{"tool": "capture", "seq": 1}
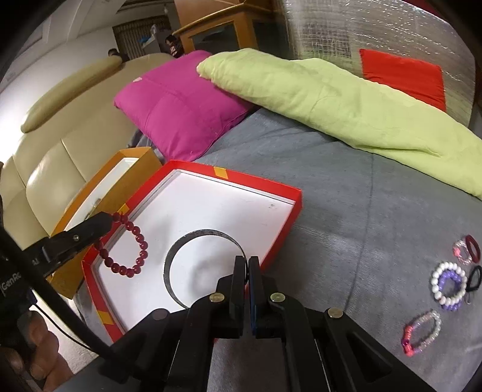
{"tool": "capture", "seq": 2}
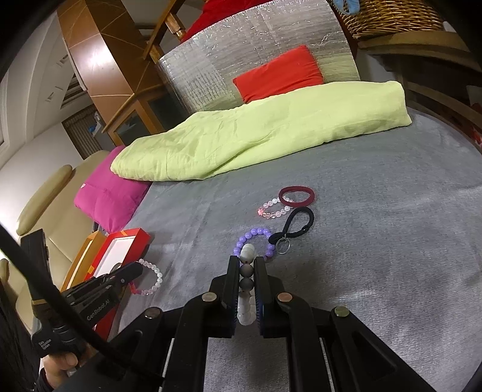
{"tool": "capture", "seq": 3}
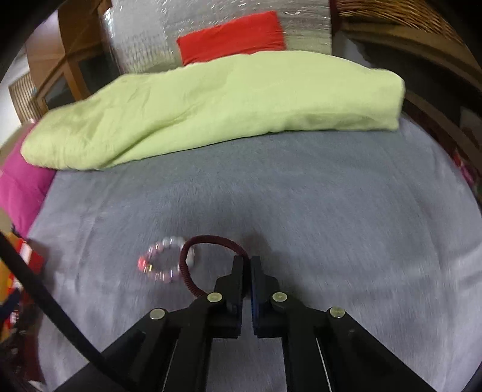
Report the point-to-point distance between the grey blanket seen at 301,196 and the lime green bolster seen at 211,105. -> 17.9cm
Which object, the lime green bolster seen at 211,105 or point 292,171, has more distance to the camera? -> the lime green bolster seen at 211,105
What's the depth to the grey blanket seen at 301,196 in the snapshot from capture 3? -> 16.5cm
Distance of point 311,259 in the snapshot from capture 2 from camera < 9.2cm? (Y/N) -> N
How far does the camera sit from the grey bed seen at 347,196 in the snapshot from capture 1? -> 22.8cm
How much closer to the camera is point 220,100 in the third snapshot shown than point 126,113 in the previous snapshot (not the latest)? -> 57.4cm
